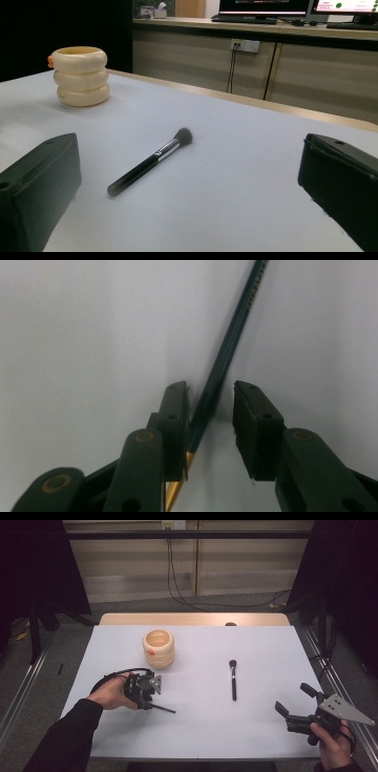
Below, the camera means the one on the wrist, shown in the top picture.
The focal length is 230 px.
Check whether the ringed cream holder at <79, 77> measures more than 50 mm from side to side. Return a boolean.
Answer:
true
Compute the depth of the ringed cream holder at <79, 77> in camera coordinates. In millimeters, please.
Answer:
406 mm
